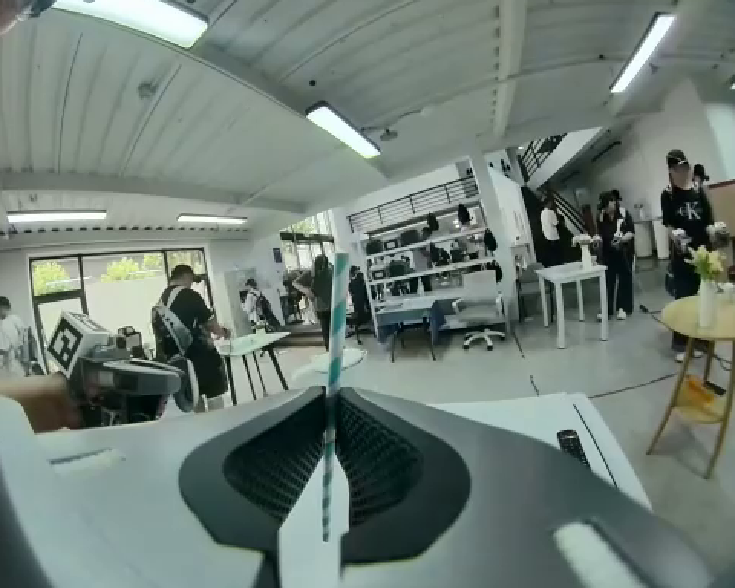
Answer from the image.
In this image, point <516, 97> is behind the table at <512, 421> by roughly 1.55m.
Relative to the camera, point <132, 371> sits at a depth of 0.18m.
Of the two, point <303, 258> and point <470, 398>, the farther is point <303, 258>.
